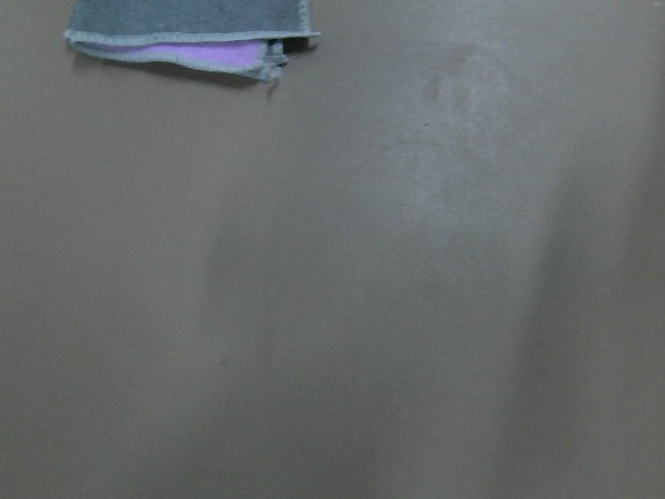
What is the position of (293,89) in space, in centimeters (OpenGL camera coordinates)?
(-2.2, 9.1, -29.3)

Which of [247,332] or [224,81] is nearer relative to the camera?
[247,332]

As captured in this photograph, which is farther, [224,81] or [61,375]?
[224,81]

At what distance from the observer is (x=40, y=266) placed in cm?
27.7

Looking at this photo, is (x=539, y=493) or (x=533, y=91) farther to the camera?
(x=533, y=91)

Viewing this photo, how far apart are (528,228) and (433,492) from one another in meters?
0.143

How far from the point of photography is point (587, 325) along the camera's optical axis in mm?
264

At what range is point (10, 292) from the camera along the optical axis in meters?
0.274

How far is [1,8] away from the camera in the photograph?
1.004 feet

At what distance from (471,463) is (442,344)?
0.059 meters

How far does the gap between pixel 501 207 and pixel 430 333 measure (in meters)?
0.079

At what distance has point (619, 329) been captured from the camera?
0.865 feet

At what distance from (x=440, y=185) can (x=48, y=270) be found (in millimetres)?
215

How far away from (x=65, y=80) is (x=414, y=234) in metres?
0.217

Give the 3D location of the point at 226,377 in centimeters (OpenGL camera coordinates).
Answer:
(-5.4, -6.5, -26.3)

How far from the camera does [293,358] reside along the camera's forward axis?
0.867ft

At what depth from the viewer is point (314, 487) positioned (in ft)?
0.829

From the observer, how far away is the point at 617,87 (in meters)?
0.290

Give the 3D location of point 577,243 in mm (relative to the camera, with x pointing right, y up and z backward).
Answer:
(131, 3, -272)

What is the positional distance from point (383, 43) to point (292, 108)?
6.6 cm

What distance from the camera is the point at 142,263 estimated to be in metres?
0.276
